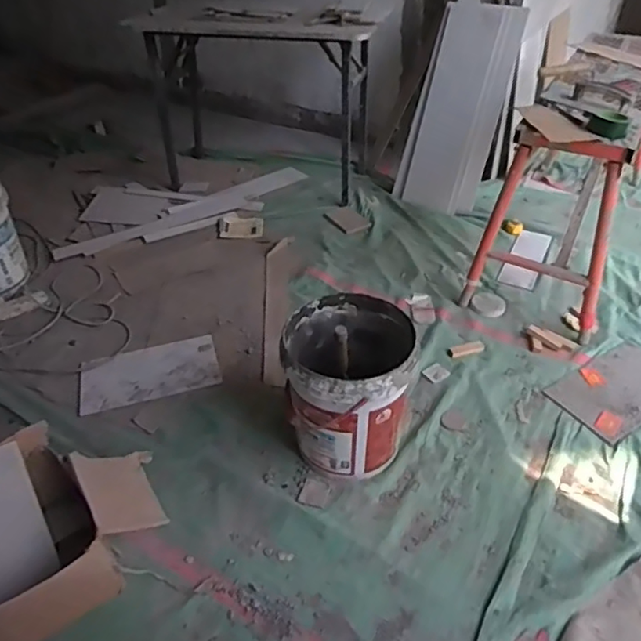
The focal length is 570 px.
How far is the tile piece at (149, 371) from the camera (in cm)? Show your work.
Opposite edges: (79, 391), (217, 359)
Real size ~ 42.2 cm
Size in pixels = sqrt((217 - 79)**2 + (391 - 359)**2) = 142 px
Depth = focal length * real size / size in pixels = 570 * 42.2 / 142 = 169.4 cm
